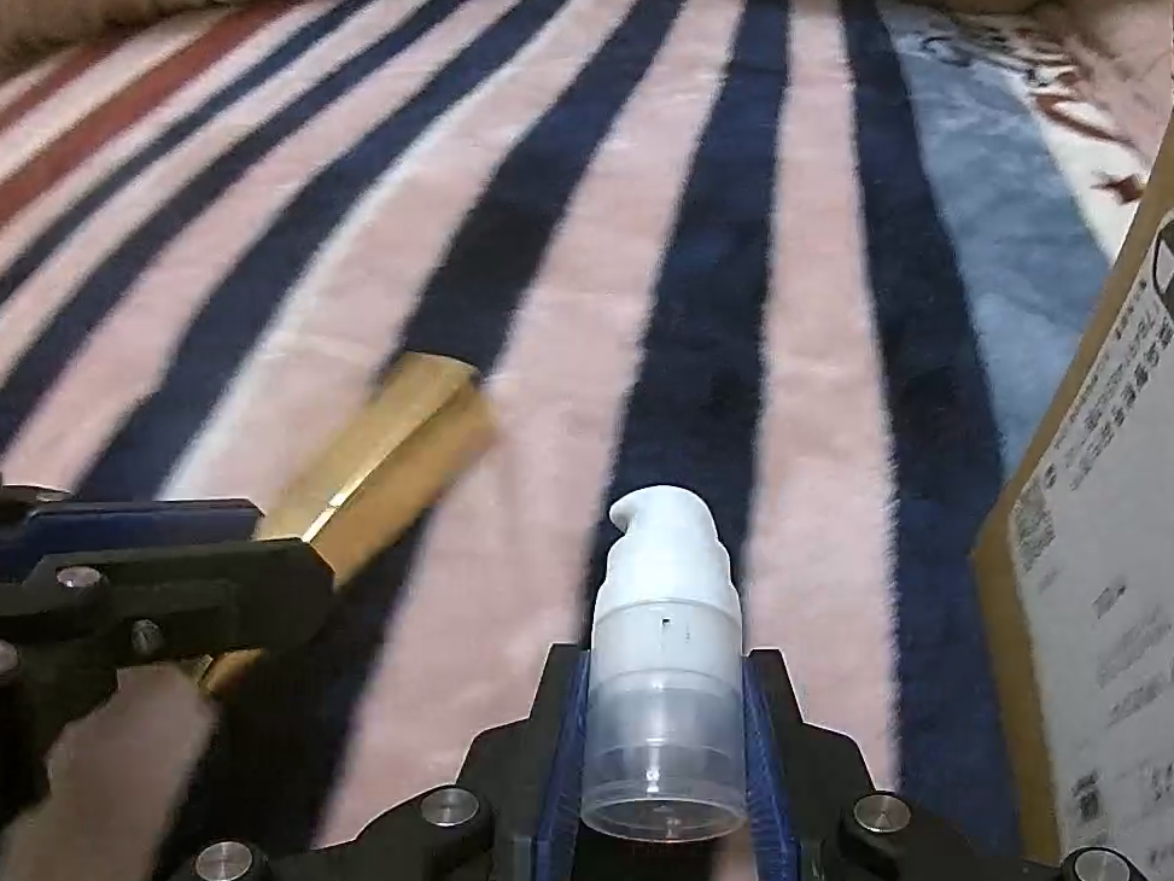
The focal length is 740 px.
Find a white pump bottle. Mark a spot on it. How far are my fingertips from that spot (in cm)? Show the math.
Where the fingertips would meet: at (661, 684), depth ≈ 12.9 cm
White pump bottle: at (661, 625), depth ≈ 11.1 cm
Forward = object depth − fingertip depth = 11.1 − 12.9 = -1.8 cm
Right of the fingertips ≈ 0.0 cm
Down from the fingertips ≈ -1.4 cm
Distance = √(forward² + right² + down²) = √((-1.8)² + 0.0² + (-1.4)²) = 2.3 cm
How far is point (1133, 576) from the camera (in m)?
0.082
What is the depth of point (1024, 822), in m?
0.109
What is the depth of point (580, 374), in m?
0.177
